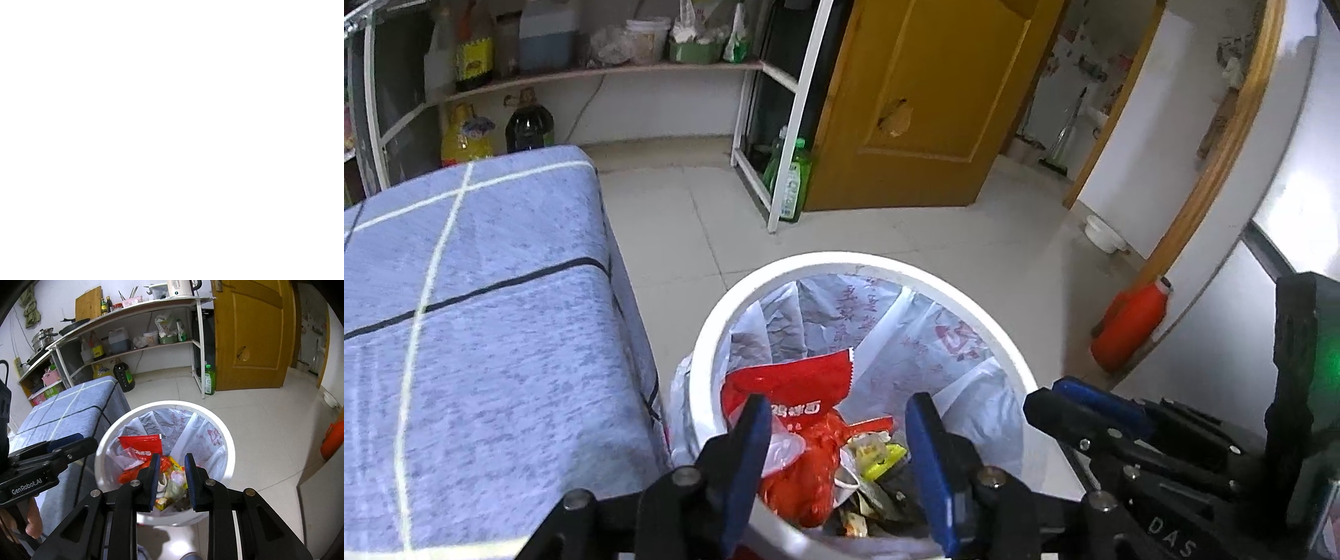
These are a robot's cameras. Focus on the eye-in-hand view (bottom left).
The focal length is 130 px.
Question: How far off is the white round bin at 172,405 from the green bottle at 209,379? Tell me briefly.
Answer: Approximately 715mm.

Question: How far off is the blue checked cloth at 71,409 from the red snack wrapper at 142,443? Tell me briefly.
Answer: Approximately 263mm.

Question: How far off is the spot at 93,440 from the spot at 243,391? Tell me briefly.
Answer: Approximately 1140mm.

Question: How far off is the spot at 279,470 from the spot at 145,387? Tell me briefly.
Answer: Approximately 1229mm.

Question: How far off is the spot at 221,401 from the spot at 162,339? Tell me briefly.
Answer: Approximately 666mm.

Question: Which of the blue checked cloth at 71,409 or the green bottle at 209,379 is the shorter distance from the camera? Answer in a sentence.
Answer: The closer one is the blue checked cloth.

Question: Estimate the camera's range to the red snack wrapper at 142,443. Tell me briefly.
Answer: Around 255mm.

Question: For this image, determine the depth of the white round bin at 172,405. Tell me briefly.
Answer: Close to 286mm.

